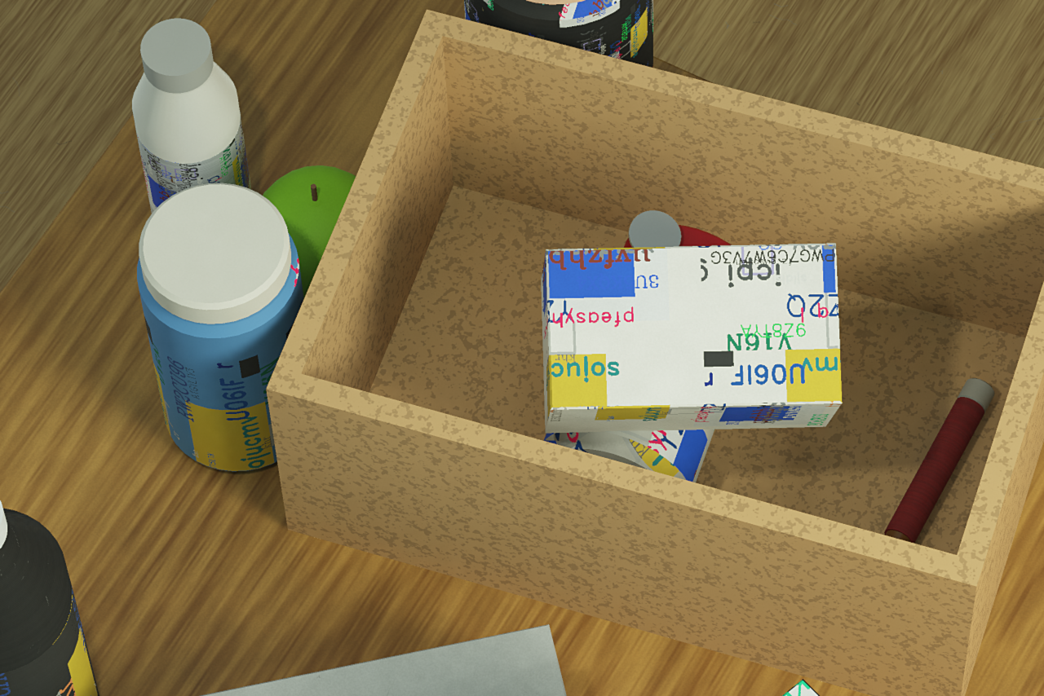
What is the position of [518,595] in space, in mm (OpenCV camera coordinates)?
(-2, 106, 1781)

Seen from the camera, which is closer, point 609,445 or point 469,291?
point 609,445

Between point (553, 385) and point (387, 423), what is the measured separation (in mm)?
70

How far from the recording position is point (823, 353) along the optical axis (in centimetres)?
168.1

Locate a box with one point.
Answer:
(690,337)

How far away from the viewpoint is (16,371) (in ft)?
6.056

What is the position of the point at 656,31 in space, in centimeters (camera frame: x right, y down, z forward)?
(9.4, -22.0, 288.8)

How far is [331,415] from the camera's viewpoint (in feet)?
5.573

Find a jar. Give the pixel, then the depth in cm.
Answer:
[218, 318], 170.6 cm

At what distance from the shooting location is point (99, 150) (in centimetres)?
284.8

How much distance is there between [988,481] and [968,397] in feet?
0.474

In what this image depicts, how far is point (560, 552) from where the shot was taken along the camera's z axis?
173.5 centimetres

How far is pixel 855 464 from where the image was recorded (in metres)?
1.807

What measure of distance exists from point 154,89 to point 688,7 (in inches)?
45.61

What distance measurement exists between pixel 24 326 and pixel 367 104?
0.192 m

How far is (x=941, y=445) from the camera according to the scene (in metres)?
1.795

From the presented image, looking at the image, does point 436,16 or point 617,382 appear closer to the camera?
point 617,382

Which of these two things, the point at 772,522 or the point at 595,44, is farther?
the point at 595,44

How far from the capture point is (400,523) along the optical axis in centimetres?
176.1
